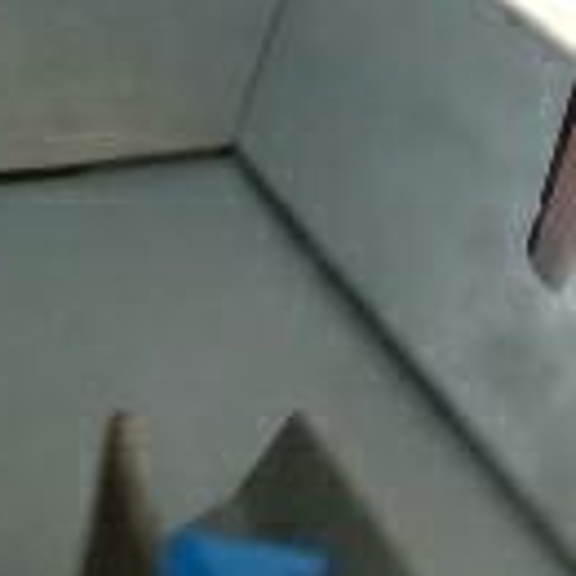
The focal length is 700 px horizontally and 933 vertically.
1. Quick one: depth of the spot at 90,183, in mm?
Close to 447mm.
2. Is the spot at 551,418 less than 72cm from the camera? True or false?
true
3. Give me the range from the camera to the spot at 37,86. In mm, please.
Approximately 426mm.
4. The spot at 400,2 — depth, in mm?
520mm, roughly.
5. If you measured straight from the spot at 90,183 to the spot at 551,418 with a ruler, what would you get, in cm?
approx 30.0cm
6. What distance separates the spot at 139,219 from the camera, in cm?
The depth is 44.3cm.
